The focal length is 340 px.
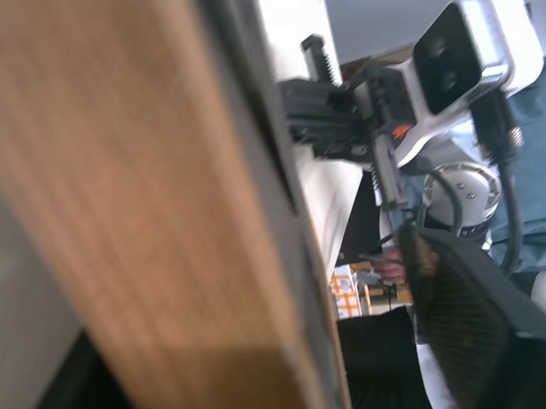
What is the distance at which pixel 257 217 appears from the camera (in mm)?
51

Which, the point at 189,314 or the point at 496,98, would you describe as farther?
the point at 496,98

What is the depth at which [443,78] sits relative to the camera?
0.508ft

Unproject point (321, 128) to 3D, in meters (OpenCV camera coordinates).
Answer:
(0.024, -0.038, 0.165)

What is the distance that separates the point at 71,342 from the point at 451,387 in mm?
77

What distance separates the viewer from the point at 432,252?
7.9cm

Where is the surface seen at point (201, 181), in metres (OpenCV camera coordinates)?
(-0.010, -0.003, 0.047)

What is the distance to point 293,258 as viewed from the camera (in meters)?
0.071

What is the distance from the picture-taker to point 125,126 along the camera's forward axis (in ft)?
0.138

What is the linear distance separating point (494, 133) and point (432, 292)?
0.338ft

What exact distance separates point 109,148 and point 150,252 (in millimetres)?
15

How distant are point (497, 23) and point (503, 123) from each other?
3.9cm

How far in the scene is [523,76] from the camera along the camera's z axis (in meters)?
0.131

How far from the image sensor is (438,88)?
159mm

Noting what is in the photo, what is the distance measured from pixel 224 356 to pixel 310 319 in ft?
0.063

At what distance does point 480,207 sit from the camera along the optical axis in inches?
10.02

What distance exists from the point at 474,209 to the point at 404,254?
207mm

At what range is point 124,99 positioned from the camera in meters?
0.041

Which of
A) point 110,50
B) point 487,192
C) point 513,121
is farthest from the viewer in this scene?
point 487,192

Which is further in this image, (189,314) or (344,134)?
(344,134)

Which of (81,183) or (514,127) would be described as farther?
(514,127)

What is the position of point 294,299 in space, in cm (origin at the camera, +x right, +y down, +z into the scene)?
(0.4, 1.6, 5.8)

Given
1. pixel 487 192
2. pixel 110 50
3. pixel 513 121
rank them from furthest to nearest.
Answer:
pixel 487 192
pixel 513 121
pixel 110 50
